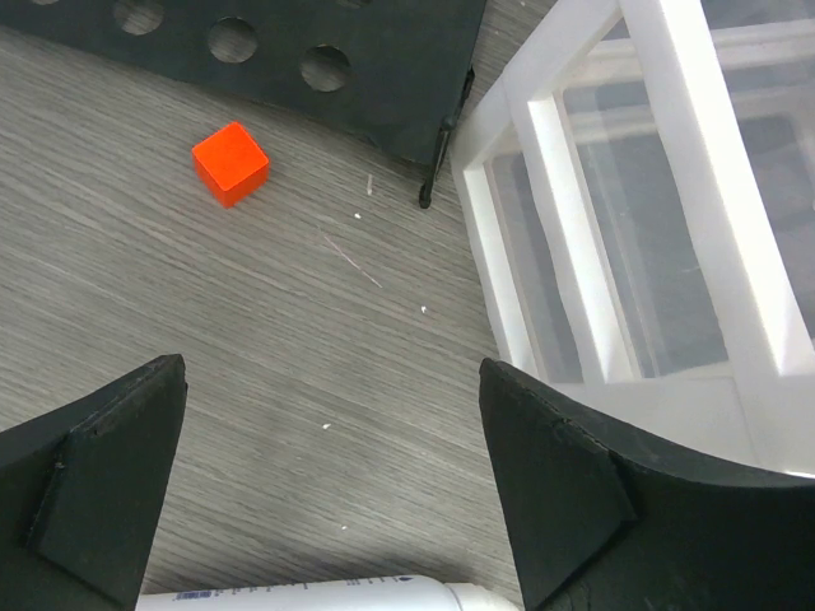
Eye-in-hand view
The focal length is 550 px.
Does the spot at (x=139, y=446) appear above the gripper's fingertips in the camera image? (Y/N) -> N.
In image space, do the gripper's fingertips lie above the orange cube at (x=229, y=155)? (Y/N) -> N.
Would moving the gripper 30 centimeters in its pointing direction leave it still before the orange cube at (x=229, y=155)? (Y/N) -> N
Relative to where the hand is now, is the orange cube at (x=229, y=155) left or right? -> Left.
